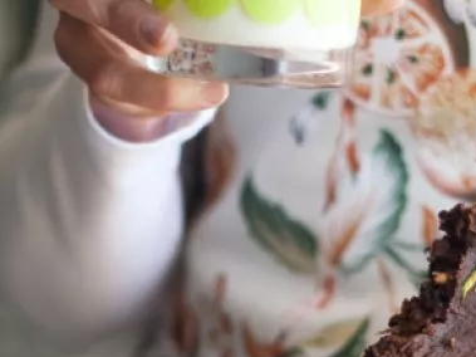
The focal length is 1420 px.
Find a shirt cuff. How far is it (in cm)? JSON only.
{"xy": [128, 150], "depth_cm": 64.5}
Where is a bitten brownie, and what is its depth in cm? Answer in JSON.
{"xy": [464, 326], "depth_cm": 53.7}
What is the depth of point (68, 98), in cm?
67.8
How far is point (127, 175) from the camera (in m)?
0.664
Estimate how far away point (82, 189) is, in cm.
67.6
